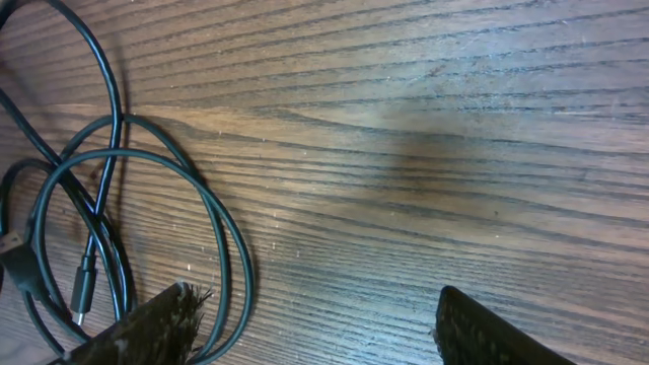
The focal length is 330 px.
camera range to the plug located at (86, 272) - 8 inches.
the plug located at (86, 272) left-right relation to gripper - Left.
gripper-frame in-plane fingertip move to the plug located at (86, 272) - Left by 5 inches, down by 2 inches.
